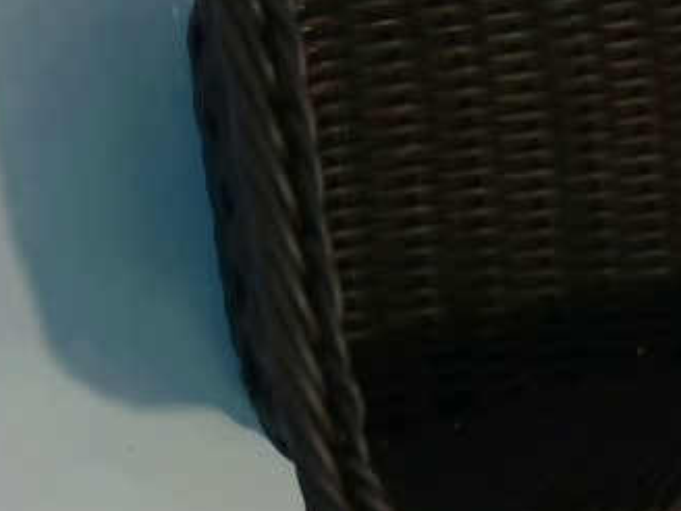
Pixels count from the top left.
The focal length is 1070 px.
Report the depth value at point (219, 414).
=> 19.6 cm
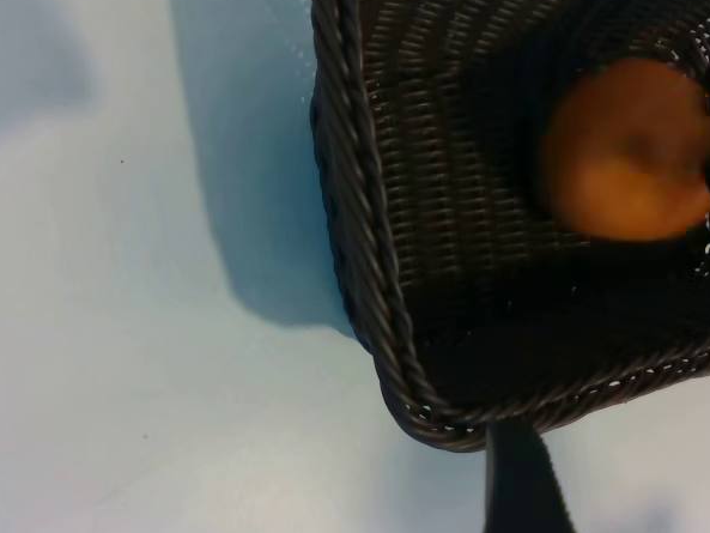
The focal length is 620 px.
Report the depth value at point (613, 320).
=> 19.9 cm
